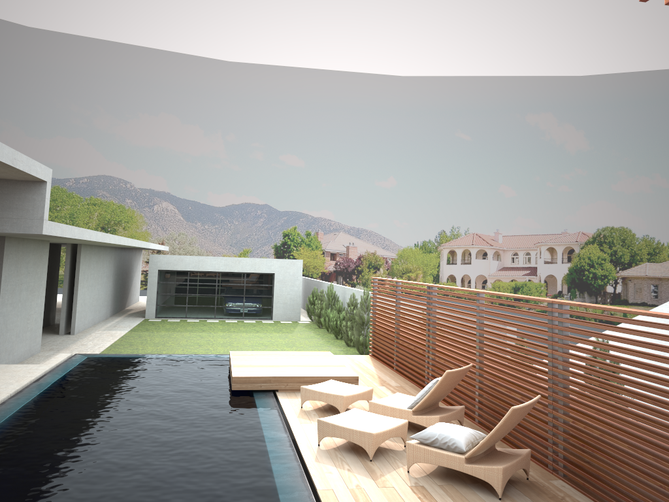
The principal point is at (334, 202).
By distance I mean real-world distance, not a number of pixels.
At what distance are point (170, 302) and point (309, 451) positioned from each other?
20.5m

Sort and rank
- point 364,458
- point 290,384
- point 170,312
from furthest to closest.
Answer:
point 170,312
point 290,384
point 364,458

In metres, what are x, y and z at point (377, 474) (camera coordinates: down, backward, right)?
(2.66, -5.66, 0.43)

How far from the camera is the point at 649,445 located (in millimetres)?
4563

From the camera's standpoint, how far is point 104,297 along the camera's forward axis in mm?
23708

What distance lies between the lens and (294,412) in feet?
25.8

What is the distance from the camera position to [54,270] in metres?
21.5

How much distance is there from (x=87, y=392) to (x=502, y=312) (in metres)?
37.7

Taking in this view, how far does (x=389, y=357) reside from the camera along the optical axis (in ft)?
37.6

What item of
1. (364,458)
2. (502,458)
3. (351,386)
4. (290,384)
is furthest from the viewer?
(290,384)

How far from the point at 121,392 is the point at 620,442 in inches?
268

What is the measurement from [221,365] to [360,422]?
17.5 ft

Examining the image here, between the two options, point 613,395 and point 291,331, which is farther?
point 291,331

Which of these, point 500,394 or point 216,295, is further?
point 216,295

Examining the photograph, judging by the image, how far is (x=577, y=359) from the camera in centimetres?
552

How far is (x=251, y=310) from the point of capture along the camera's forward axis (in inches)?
1028

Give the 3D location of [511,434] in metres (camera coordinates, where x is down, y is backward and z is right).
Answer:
(2.73, -6.79, 2.08)

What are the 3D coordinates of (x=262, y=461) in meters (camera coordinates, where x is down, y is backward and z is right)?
(2.65, -5.91, -0.73)

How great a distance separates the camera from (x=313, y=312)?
82.5 ft

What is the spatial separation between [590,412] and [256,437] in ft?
11.9

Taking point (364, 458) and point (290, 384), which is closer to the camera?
point (364, 458)

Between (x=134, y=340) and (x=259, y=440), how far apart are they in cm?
1289

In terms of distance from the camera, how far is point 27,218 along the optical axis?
9.97 metres
